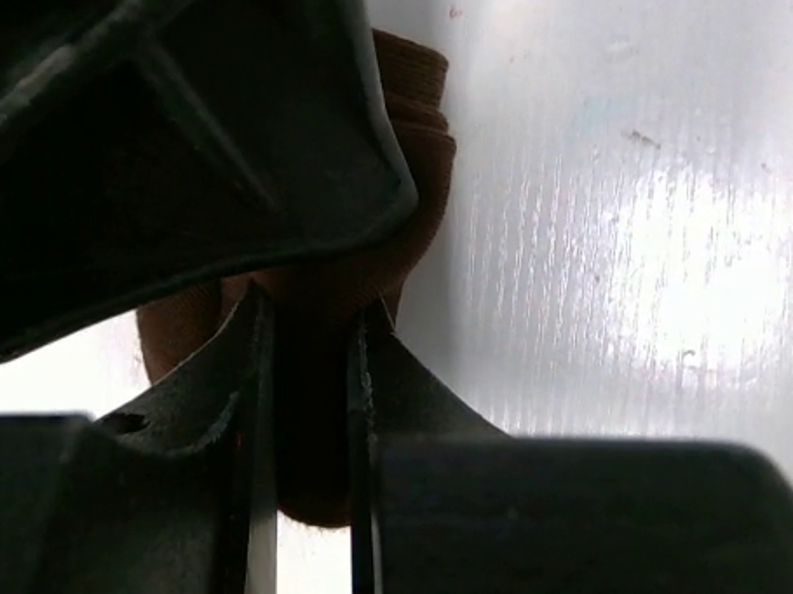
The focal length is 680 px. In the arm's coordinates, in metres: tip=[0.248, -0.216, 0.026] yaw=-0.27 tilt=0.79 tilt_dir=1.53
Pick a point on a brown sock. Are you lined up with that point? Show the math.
Brown sock: at (316, 295)
Spot straight below the gripper: (344, 280)
Offset right in the picture ~ 0.004 m
Offset up in the picture ~ 0.006 m, after correcting for the viewing angle (in raw pixels, the point is below the landing spot)
Picture right, in the arm's axes = (cos(yaw), sin(yaw)) = (cos(-0.27), sin(-0.27)) = (0.964, -0.267)
Picture up, in the arm's axes = (-sin(yaw), cos(yaw)) = (0.267, 0.964)
Move = offset right * picture right + offset up * picture up = 0.004 * (0.964, -0.267) + 0.006 * (0.267, 0.964) = (0.005, 0.005) m
Goal = tip + move = (0.248, -0.216) + (0.005, 0.005) = (0.253, -0.211) m
Distance to move = sqrt(0.005**2 + 0.005**2) = 0.007 m
Lined up (within 0.02 m)? 0.007 < 0.02, so yes
